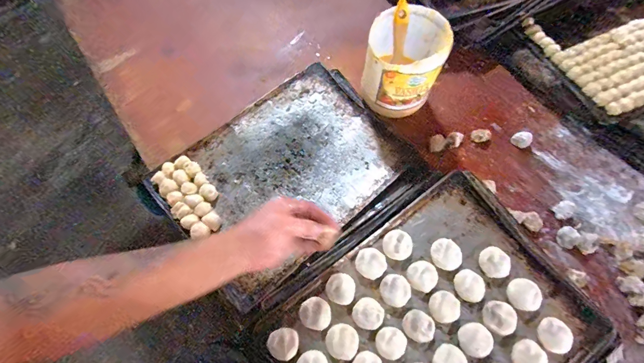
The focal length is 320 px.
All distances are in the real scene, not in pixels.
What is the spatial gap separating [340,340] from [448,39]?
1.734 feet

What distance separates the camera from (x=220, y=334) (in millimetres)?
429

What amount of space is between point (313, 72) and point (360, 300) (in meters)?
0.497

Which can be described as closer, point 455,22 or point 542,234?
point 542,234

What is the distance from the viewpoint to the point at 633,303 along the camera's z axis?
1.816 feet

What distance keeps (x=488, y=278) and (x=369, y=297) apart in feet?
0.636

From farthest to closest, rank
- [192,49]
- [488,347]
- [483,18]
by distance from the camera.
[192,49], [483,18], [488,347]

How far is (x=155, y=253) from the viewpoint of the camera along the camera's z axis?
38.8 cm

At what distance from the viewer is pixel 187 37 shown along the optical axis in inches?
37.47

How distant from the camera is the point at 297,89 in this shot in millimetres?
726

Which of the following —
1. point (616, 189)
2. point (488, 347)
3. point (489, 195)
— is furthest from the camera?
point (616, 189)

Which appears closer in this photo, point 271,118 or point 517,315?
point 517,315

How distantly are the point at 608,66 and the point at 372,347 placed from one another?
0.796 m

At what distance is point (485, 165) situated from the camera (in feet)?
2.227

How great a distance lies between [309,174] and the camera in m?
0.657

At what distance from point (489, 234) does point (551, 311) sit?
0.140 metres

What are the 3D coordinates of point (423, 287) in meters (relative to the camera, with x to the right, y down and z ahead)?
(0.162, 0.170, 0.520)

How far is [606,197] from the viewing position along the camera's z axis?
650mm

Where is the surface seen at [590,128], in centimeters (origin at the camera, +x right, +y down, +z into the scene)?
(56.9, -11.2, 68.7)

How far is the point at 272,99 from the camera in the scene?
70.9 cm

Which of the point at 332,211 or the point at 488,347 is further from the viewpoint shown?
the point at 332,211

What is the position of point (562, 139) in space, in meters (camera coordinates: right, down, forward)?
(0.518, -0.090, 0.700)

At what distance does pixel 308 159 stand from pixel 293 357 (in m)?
0.361
